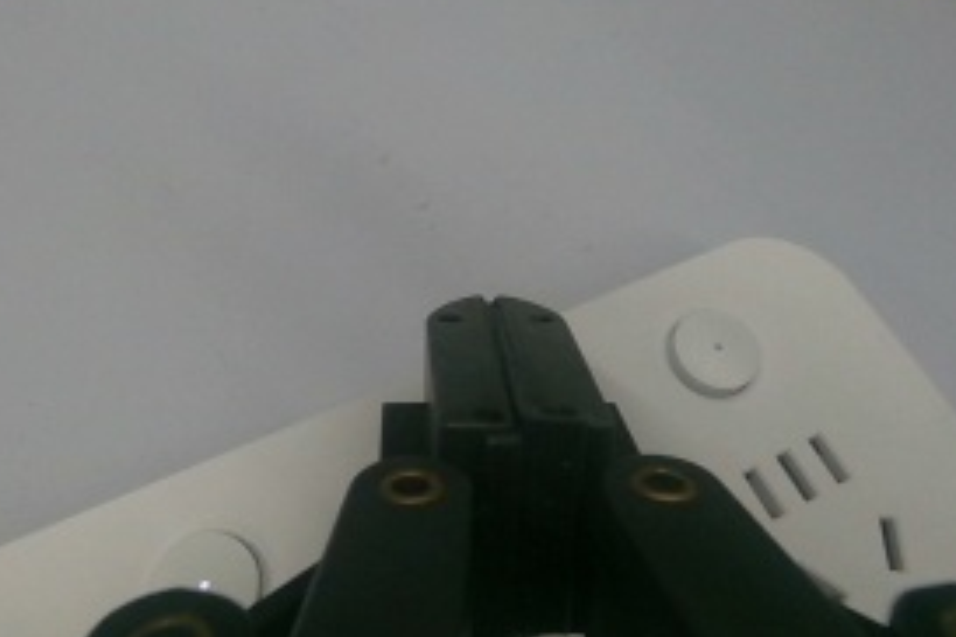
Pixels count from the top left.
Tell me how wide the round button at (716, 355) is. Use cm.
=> 1.5
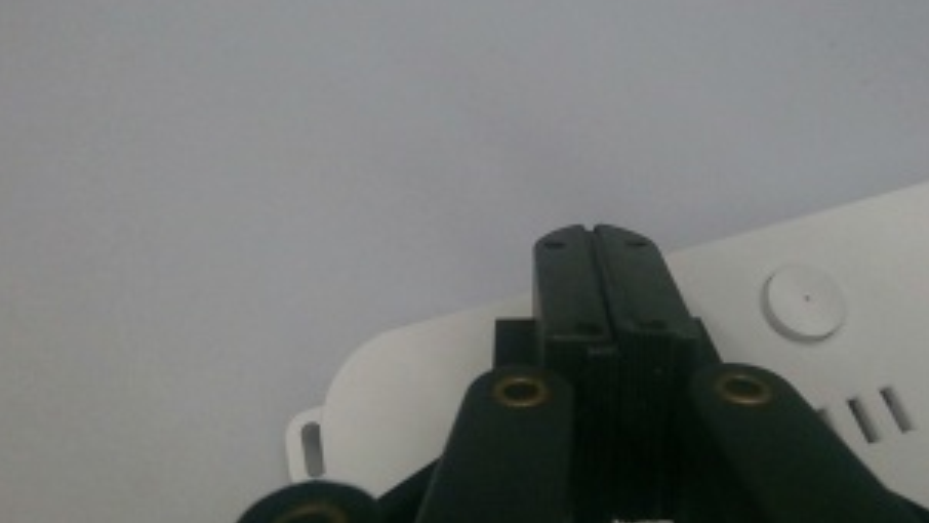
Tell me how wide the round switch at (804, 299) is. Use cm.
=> 1.5
